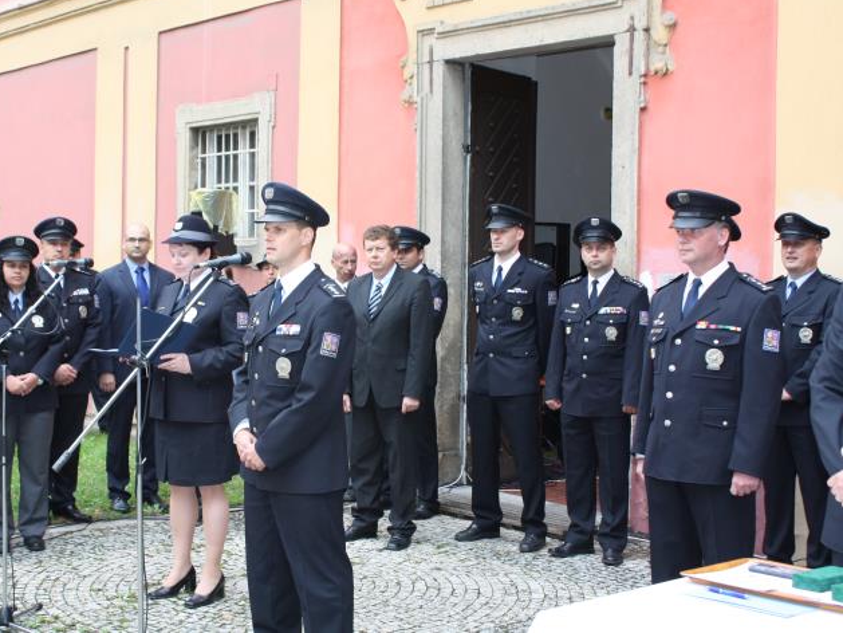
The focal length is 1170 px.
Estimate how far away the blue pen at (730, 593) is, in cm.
264.8
